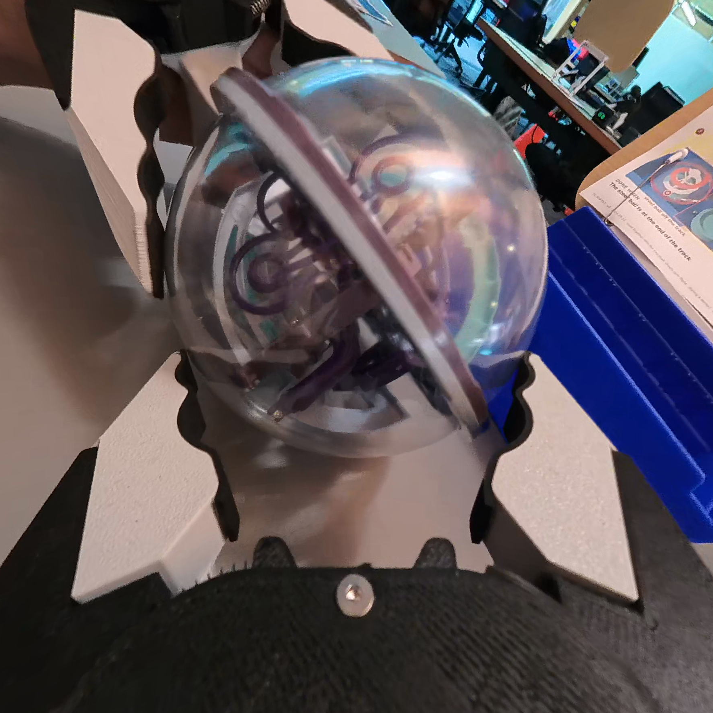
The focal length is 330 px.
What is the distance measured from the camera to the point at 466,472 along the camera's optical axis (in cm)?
22.8

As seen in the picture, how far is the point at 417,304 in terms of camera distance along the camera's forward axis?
0.074 m

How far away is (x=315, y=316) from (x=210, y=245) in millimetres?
39

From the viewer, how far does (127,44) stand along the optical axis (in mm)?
121

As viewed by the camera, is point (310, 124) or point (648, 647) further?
point (310, 124)

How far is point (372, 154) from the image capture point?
0.084 meters

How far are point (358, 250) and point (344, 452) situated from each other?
6.8 centimetres

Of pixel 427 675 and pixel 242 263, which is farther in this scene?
pixel 242 263

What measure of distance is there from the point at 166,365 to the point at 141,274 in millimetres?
32

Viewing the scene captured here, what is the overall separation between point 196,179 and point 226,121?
1.8 cm

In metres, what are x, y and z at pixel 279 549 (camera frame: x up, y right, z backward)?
(-0.035, -0.014, -0.057)

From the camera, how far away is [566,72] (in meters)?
1.803

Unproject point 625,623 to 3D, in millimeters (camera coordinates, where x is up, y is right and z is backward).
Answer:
(-41, 41, -49)

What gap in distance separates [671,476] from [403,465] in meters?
0.142

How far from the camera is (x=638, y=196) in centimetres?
35.7

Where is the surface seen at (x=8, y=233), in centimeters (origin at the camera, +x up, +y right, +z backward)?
(6.6, -18.7, -17.6)

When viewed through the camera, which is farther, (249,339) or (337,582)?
(249,339)

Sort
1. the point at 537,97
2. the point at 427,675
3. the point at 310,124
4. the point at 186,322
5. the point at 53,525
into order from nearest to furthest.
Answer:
the point at 427,675, the point at 53,525, the point at 310,124, the point at 186,322, the point at 537,97

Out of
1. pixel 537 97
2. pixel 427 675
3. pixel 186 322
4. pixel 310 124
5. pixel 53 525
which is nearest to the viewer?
pixel 427 675

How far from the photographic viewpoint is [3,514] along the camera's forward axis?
11.9 centimetres

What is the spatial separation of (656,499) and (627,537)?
0.014 meters

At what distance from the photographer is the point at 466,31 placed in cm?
437.2

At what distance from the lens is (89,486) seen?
6.8 centimetres
